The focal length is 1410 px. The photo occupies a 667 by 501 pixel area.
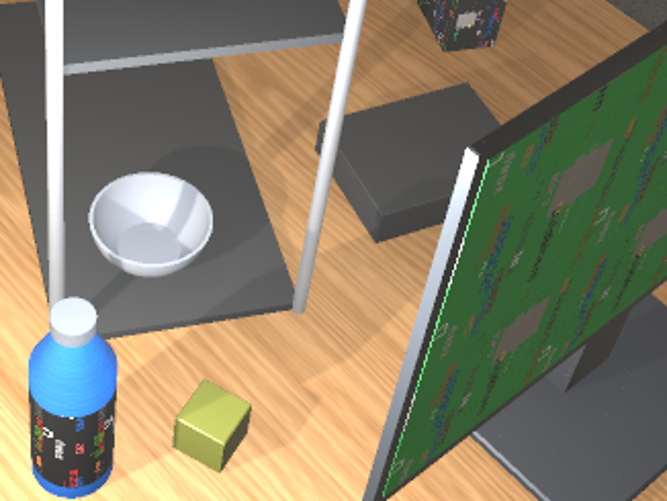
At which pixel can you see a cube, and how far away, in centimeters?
(211,426), 102.4 centimeters

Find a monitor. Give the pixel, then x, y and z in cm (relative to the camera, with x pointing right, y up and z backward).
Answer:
(655, 201), at (20.5, 3.2, -92.3)

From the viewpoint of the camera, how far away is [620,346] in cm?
116.3

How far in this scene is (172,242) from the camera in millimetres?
1163

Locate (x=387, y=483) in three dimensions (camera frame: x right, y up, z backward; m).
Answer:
(0.033, -0.145, -0.905)

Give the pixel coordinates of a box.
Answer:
(408, 158)

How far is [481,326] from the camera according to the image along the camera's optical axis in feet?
2.736

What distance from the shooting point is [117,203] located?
1.157 metres

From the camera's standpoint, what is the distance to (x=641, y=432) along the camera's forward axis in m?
1.113

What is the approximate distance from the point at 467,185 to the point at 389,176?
526 millimetres

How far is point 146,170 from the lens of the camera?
1.214 m

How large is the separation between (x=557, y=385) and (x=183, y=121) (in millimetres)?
400

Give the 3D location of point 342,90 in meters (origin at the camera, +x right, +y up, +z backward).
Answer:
(0.006, 0.108, -0.957)

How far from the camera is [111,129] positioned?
4.066ft

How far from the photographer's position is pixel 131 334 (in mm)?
1112

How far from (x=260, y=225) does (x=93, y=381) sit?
0.306 m
